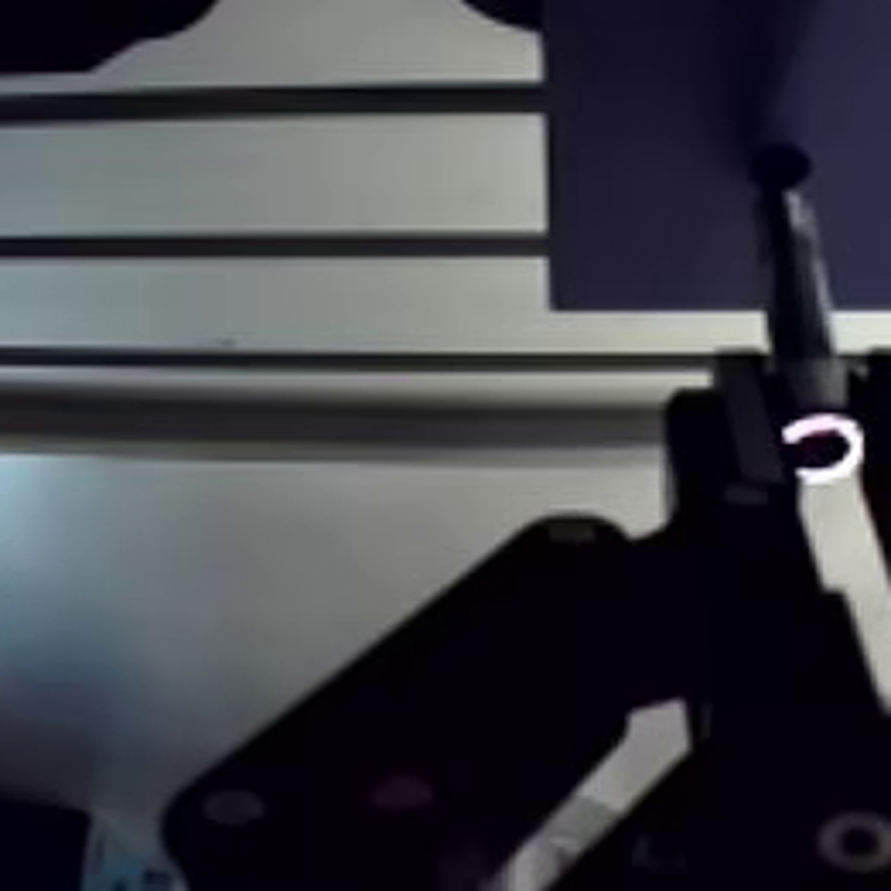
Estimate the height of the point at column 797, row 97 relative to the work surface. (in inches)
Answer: 2.8 in
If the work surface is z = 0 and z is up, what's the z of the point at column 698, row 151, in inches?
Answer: 2.8 in
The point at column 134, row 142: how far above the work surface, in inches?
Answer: 0.0 in
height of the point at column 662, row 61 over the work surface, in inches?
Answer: 2.8 in
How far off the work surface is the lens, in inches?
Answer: 8.5 in
